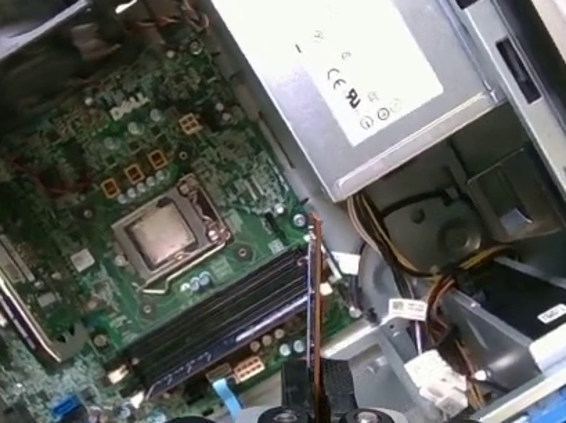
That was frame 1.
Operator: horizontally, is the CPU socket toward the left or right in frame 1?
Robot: Left
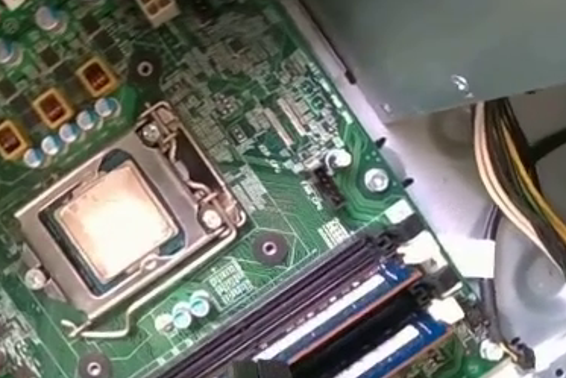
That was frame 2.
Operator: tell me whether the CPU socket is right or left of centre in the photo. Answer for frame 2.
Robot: Left
